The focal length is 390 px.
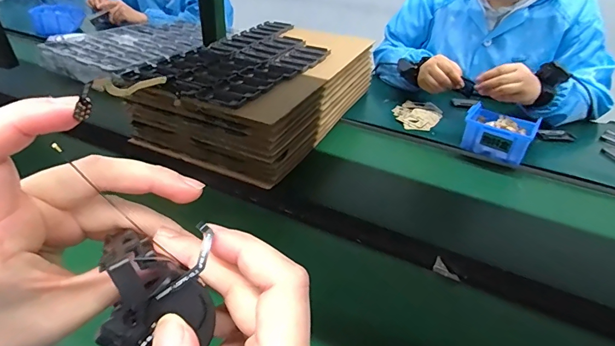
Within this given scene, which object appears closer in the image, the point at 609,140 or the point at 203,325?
the point at 203,325

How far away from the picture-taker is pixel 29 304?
169 mm

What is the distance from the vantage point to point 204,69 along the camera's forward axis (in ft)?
2.377

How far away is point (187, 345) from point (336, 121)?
2.401 feet

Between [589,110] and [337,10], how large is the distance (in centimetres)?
187.4

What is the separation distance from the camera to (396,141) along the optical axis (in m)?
0.815

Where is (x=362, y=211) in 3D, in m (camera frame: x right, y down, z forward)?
(0.104, 0.072, 0.746)

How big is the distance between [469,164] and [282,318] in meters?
0.706

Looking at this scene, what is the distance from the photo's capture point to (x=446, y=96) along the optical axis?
40.01 inches

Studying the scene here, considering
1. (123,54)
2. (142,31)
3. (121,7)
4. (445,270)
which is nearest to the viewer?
(445,270)

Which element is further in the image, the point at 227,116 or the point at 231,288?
the point at 227,116

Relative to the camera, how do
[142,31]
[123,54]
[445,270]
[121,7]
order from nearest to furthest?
[445,270], [123,54], [142,31], [121,7]

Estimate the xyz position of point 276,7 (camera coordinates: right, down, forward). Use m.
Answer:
(-0.203, -1.088, 2.595)

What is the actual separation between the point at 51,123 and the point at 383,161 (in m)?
0.678

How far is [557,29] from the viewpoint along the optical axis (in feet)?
3.061

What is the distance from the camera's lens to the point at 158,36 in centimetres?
118.1

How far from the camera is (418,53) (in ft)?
3.248

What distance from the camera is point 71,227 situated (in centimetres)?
18.5

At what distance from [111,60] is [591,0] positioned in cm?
117.0

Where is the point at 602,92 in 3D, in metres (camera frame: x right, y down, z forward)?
(0.687, -0.188, 0.919)

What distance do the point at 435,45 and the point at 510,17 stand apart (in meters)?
0.186

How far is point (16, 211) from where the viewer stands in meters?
0.156

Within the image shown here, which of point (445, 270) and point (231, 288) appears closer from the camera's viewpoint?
point (231, 288)
